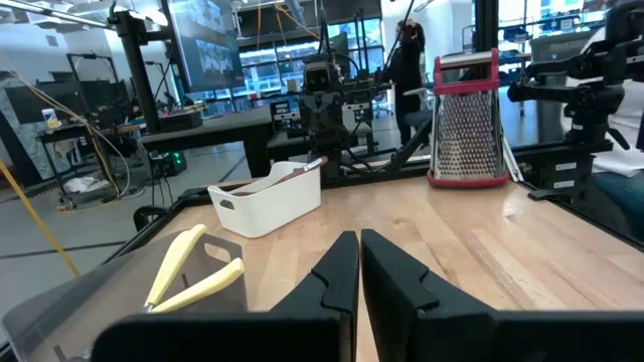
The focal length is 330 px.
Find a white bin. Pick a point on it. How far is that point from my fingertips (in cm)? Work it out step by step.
Where the fingertips would meet: at (355, 241), depth ≈ 11.0 cm
White bin: at (267, 209), depth ≈ 56.4 cm
Forward = object depth - fingertip depth = 56.4 - 11.0 = 45.4 cm
Right of the fingertips ≈ -11.0 cm
Down from the fingertips ≈ 2.5 cm
Straight-line distance = √(forward² + right² + down²) = √(45.4² + (-11.0)² + 2.5²) = 46.8 cm
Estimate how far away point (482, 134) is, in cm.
61.7
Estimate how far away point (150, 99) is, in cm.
111.1
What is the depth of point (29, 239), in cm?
315.0
